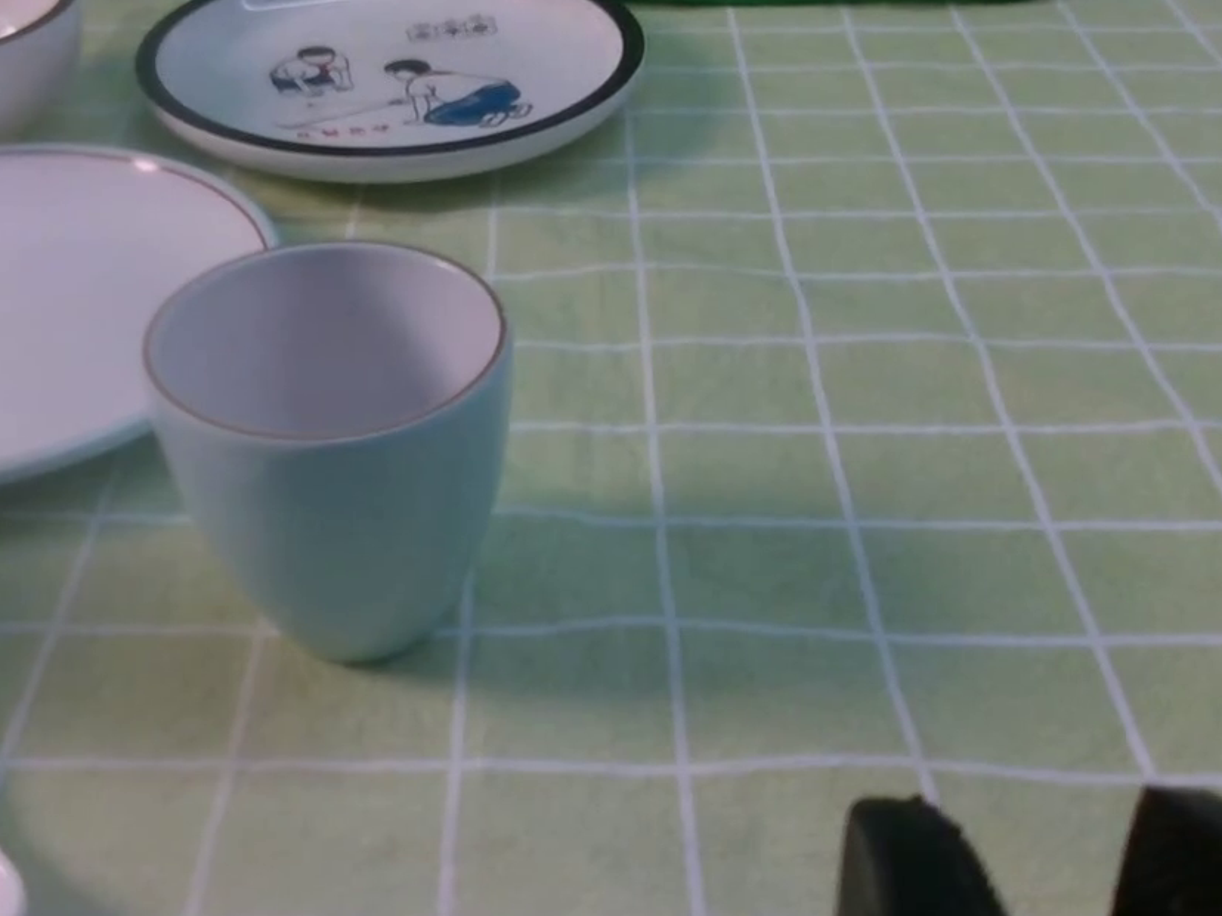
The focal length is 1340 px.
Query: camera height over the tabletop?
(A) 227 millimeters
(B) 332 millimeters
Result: A
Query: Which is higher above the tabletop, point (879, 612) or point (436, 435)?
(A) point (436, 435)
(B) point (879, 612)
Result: A
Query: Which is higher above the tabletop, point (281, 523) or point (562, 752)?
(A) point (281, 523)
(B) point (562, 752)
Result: A
